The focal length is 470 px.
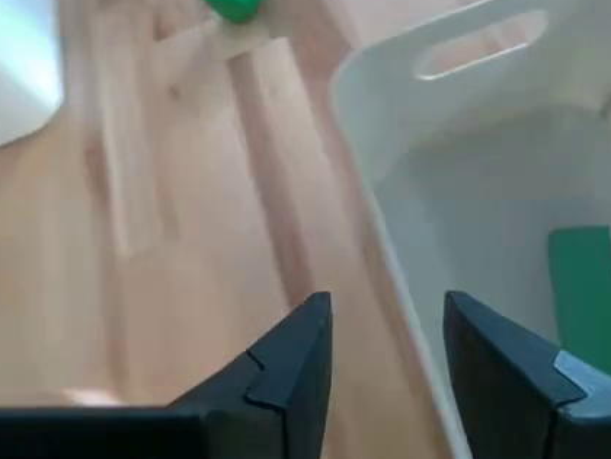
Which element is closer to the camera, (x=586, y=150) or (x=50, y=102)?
(x=586, y=150)

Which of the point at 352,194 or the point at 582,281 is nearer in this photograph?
the point at 582,281

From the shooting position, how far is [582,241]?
0.658 ft

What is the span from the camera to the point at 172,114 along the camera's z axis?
308 mm

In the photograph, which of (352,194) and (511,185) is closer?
(511,185)

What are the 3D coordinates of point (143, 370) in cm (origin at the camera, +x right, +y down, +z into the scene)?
(-8.2, 7.2, 25.0)

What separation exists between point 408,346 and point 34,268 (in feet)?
0.725

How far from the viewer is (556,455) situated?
5.8cm

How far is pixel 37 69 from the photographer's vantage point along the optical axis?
31.3cm

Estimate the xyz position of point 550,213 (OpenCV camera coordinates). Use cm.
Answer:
(12.0, -0.8, 22.1)

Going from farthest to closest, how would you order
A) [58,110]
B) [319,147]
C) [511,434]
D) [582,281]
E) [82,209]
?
[58,110], [82,209], [319,147], [582,281], [511,434]

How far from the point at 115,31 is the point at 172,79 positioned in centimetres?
7.3

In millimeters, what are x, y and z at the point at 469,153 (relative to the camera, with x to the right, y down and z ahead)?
(87, -40, 243)

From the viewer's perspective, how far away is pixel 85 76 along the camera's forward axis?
342 millimetres

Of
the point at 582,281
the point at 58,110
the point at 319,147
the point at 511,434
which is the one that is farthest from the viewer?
the point at 58,110

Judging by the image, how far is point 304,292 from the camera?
24.2cm

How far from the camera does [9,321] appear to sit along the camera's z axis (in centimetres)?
28.2

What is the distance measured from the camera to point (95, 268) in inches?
11.03

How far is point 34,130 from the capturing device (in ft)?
1.082

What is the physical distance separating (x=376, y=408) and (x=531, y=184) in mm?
133

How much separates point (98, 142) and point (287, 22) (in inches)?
5.68

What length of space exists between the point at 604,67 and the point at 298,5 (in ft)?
0.636

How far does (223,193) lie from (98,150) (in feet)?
0.317
